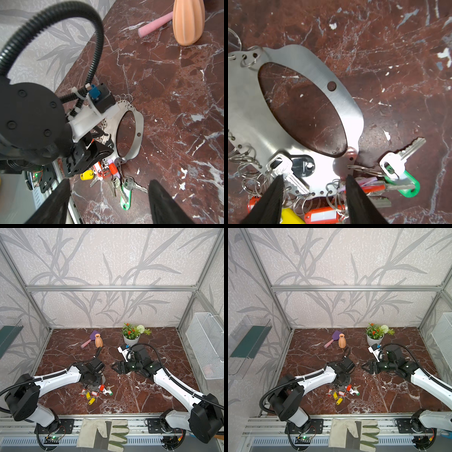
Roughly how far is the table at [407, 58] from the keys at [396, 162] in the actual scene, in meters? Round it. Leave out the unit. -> 0.10
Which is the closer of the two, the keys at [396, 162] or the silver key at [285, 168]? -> silver key
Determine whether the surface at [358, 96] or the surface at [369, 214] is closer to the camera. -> surface at [369, 214]
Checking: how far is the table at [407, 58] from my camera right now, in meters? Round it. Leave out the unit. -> 0.13
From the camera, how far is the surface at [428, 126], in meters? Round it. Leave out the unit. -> 0.15
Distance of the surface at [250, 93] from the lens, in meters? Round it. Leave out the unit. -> 0.11
